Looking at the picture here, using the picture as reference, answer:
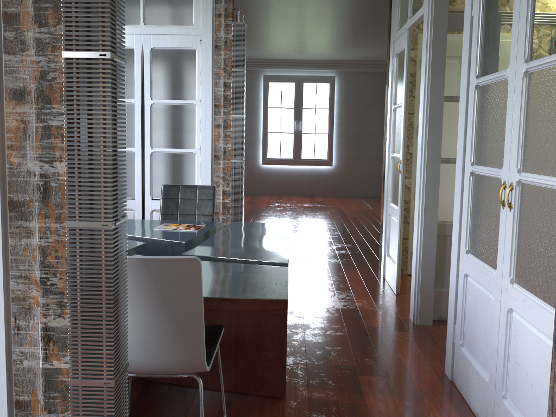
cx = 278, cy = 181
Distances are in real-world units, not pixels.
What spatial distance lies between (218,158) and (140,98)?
2.86 feet

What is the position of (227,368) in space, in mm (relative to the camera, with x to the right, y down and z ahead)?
(-256, 956, 2453)

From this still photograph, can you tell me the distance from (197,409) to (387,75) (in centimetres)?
351

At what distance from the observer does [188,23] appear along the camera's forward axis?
4.54 meters

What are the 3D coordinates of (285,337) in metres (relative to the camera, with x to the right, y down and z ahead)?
(0.04, 0.77, 2.38)

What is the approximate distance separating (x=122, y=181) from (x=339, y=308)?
2826 millimetres

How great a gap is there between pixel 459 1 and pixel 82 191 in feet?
14.0

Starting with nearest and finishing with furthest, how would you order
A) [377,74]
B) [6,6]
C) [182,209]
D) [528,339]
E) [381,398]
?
[6,6]
[528,339]
[381,398]
[182,209]
[377,74]

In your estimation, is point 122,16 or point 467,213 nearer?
point 122,16

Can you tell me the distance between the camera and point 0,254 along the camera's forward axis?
1.20m

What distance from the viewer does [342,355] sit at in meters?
2.91

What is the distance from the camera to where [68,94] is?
1.12 metres

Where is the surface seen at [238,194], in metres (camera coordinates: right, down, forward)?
(-0.35, 0.12, 4.31)

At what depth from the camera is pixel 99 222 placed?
1.15m

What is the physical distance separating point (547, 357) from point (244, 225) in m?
2.21

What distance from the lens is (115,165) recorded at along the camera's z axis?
1.16m

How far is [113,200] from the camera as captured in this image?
1164 millimetres

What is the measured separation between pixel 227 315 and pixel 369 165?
8.74 m

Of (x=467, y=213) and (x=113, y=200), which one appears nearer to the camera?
(x=113, y=200)

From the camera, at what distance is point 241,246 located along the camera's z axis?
283cm

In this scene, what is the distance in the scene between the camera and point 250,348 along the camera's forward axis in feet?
7.94

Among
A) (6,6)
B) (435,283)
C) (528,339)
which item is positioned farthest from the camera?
(435,283)
